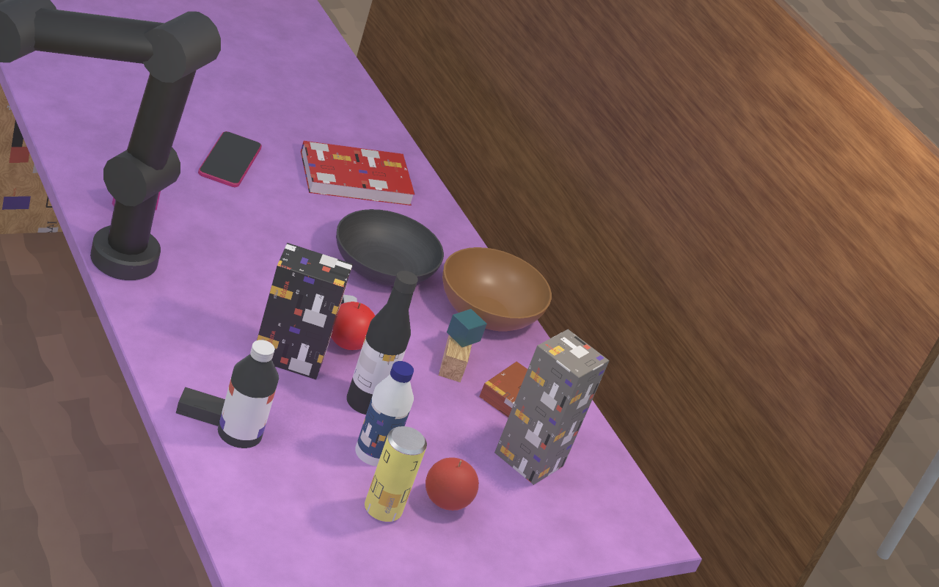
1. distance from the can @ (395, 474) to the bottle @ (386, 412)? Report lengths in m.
0.11
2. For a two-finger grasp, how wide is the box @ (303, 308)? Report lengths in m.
0.10
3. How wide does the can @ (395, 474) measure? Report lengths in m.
0.05
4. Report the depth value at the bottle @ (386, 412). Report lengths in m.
2.27
